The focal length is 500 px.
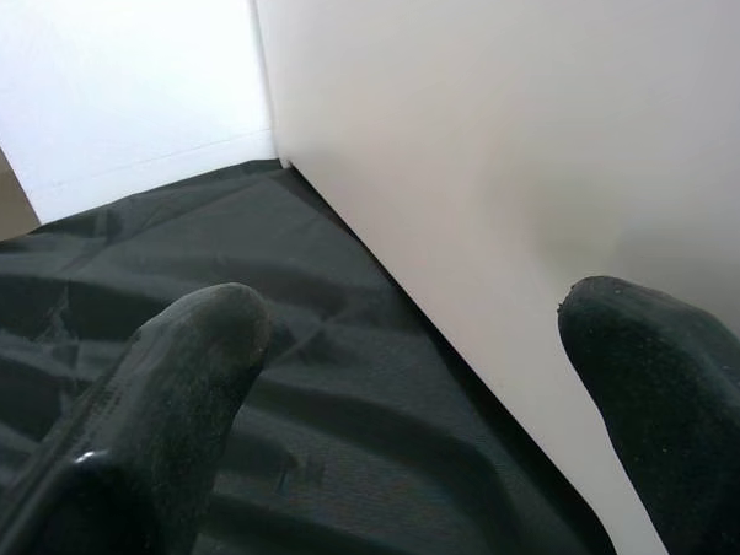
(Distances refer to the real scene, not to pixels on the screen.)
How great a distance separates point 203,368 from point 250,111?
49.9 cm

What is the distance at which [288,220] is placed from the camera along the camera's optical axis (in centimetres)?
40.8

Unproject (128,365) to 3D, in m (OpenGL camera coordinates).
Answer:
(-0.032, -0.012, -0.066)

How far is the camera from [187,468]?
0.220 feet

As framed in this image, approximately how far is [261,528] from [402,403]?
0.079m

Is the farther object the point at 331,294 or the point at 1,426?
the point at 331,294

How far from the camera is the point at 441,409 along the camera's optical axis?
22.0 centimetres

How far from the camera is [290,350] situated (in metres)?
0.263

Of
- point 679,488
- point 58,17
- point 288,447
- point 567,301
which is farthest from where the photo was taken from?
point 58,17

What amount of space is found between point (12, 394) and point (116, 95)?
31.4 cm

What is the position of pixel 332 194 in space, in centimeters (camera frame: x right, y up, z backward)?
(-2.9, 6.6, -39.6)

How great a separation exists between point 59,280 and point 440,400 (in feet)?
0.943

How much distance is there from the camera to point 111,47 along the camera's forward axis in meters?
0.443

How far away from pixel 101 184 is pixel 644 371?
1.689 feet

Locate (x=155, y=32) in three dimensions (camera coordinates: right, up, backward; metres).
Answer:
(-0.198, 0.227, -0.456)

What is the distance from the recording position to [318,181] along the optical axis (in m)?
0.424

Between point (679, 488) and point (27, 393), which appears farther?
point (27, 393)

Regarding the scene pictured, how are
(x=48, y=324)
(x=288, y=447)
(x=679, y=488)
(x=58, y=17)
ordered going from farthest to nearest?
(x=58, y=17), (x=48, y=324), (x=288, y=447), (x=679, y=488)

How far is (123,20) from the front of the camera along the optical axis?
44.1 cm

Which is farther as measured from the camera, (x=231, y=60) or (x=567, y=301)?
(x=231, y=60)

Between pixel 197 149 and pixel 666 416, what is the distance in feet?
1.691

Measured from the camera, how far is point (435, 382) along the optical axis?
23.4cm

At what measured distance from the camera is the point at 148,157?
0.491 metres
